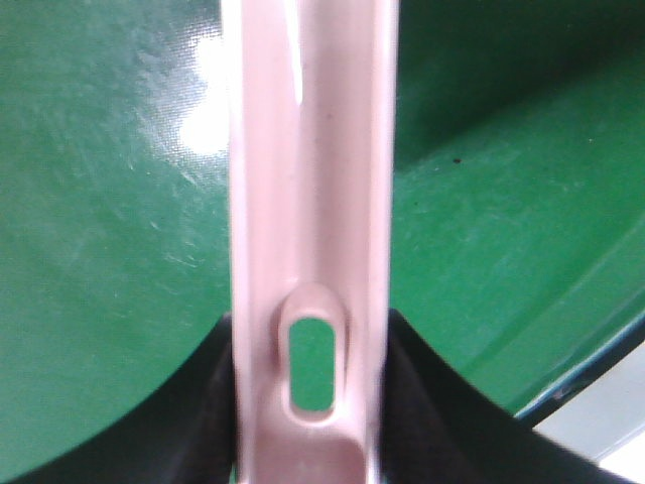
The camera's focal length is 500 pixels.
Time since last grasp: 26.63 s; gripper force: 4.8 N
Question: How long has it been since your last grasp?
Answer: 26.63 s

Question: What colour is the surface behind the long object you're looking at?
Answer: The surface is green.

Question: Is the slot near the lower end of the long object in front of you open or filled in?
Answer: Open

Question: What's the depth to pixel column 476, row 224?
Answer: 192 mm

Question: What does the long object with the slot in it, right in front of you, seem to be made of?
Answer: Plastic

